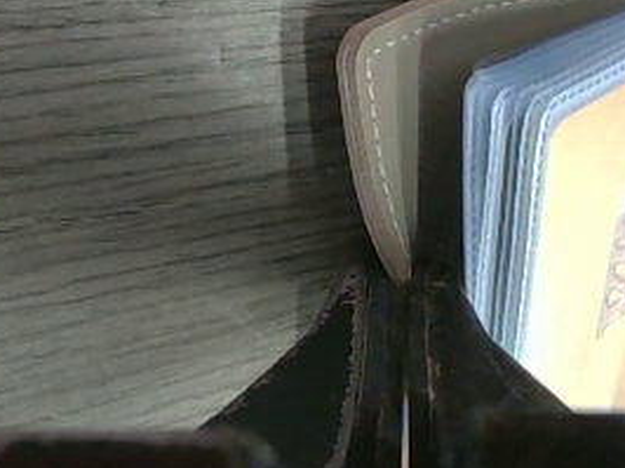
the depth at the surface at column 325, row 165 in millimeters? Digits only.
139
What's the camera's distance to the surface at column 602, row 297 in millimeters? Digits only.
149
Q: distance between the surface at column 449, row 316 and the surface at column 449, row 118 in millimeters? Digits only.
35
How far off is the surface at column 449, row 316 from whoever took this picture in millimeters? Digits only.
114
what is distance of the surface at column 12, row 363 to the camera
In millimeters, please. Digits only.
132
Range to the surface at column 236, row 55 in millimeters? Digits only.
123
